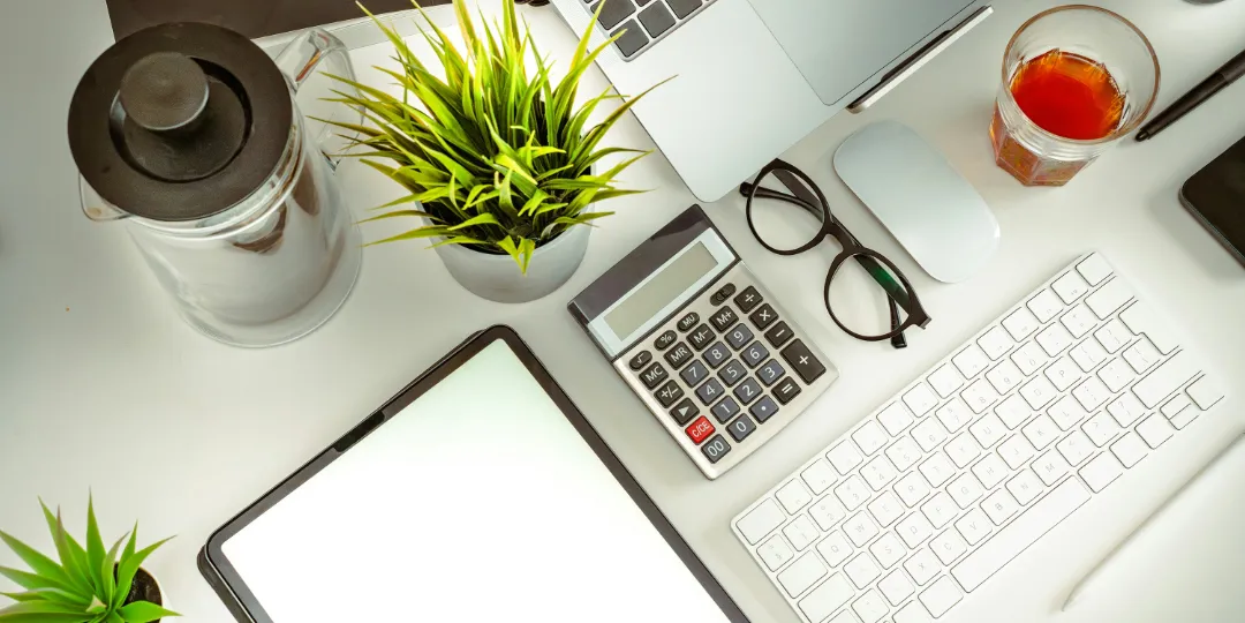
Input: Width of the french press lid please.
Output: 9.9 centimetres
Input: Could you tell me how long the white computer mouse is in the real world?
Output: 11.5 centimetres
Input: Compared to 5 centimetres, is the calculator wider? Write 1 for yes and 0 for no.
Output: 1
Input: How long is the eyeglasses physically?
Output: 14.2 centimetres
